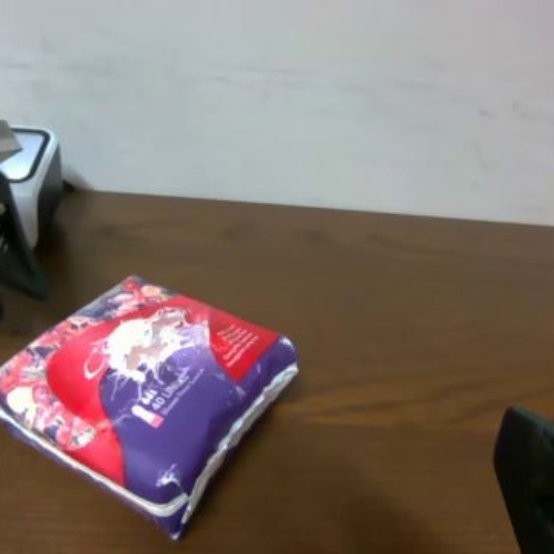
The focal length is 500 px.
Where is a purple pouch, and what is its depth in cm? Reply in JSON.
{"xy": [137, 390], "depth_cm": 25.0}
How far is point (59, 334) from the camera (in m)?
0.283
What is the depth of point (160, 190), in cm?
60.7
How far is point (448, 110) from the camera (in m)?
0.555
